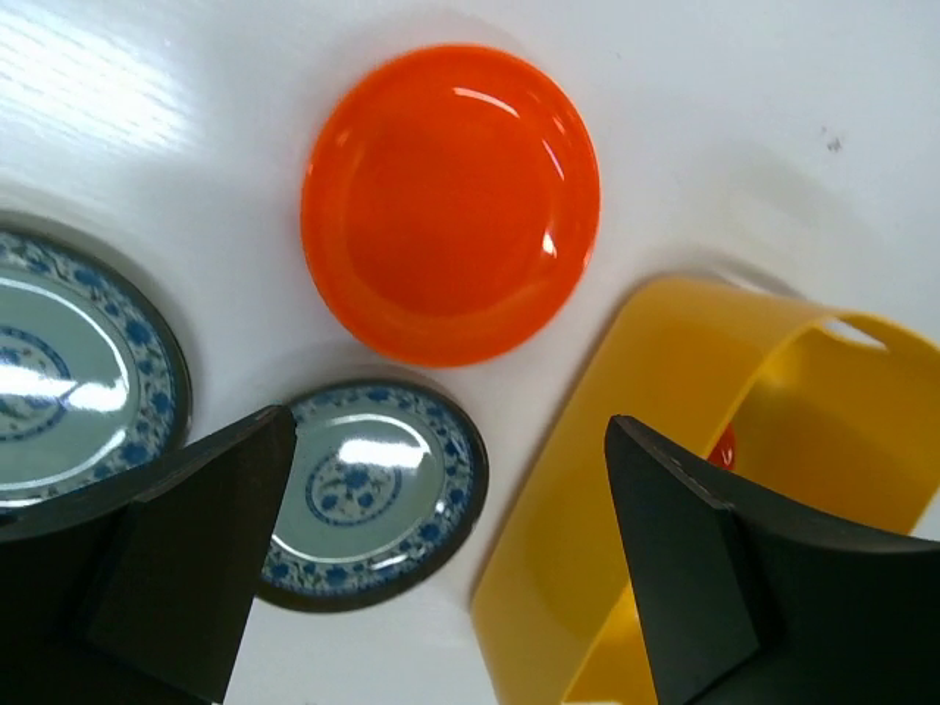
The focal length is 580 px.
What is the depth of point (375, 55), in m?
0.247
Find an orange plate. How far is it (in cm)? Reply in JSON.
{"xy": [450, 199], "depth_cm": 27.9}
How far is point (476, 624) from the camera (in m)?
0.378
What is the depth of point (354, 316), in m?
0.278
